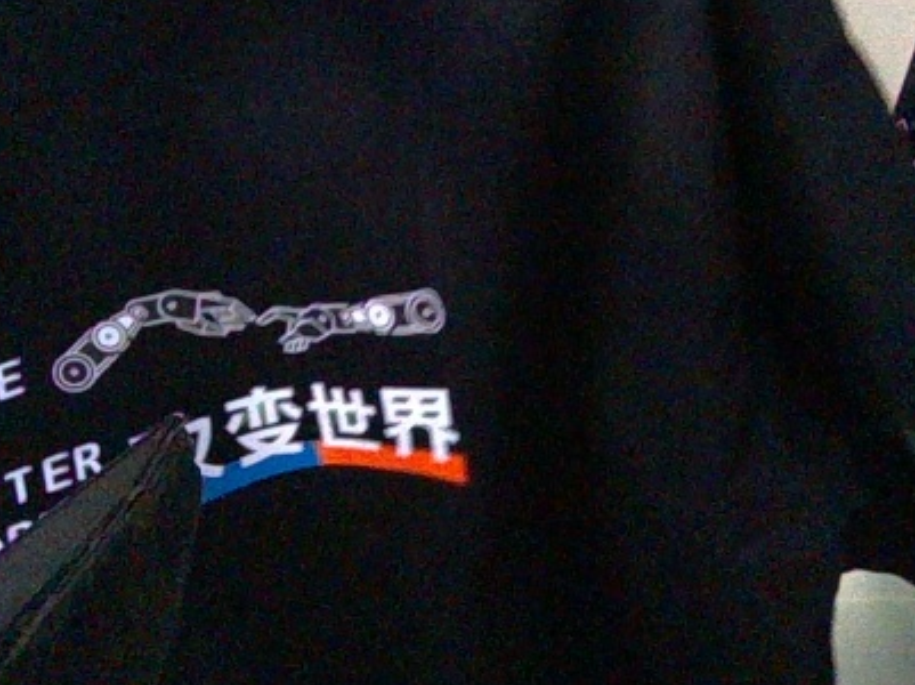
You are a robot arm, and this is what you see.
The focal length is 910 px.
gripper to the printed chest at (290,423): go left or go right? Left
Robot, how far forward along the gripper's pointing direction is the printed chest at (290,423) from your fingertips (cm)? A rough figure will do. 17 centimeters
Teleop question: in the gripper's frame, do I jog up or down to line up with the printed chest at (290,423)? Down
